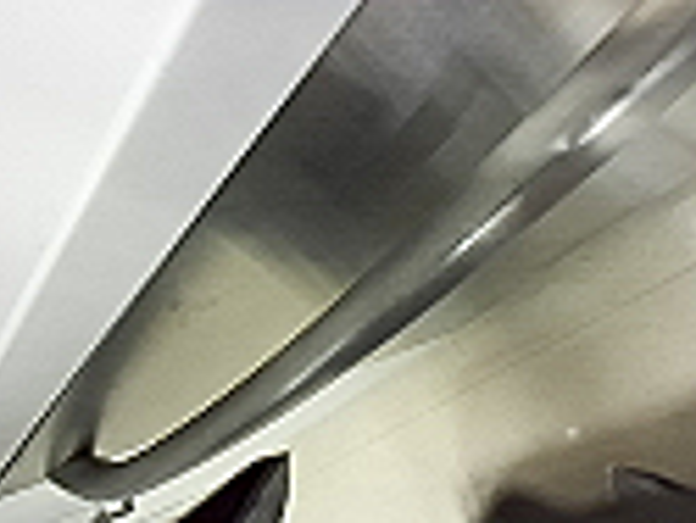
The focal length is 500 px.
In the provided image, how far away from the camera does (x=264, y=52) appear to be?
5.17 inches

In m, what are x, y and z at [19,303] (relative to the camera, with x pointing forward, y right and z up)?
(0.190, -0.120, -0.015)

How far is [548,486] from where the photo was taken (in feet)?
2.861

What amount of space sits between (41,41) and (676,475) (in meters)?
0.911

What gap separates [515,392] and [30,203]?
92.2 centimetres

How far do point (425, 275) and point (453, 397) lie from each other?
89.0 cm

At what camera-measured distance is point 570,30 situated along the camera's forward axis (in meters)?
0.173

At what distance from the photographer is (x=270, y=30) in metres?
0.127

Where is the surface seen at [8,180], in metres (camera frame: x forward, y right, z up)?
(0.140, -0.091, 0.022)

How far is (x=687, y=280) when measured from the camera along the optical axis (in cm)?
74.5

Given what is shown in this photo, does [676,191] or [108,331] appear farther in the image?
[676,191]

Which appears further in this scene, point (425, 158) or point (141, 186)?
point (425, 158)

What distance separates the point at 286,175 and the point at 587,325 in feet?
2.642

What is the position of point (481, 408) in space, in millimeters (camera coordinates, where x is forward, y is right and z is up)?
(980, 264, -291)

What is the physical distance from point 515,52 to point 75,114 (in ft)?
0.457

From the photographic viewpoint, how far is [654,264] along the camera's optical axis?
0.773m

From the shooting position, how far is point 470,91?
0.182m

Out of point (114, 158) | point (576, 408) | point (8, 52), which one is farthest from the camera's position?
point (576, 408)

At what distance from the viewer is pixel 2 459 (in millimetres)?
322

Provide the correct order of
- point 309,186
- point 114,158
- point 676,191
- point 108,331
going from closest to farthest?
point 114,158 < point 309,186 < point 108,331 < point 676,191

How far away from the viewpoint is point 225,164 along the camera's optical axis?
160 mm

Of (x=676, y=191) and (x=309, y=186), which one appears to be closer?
(x=309, y=186)
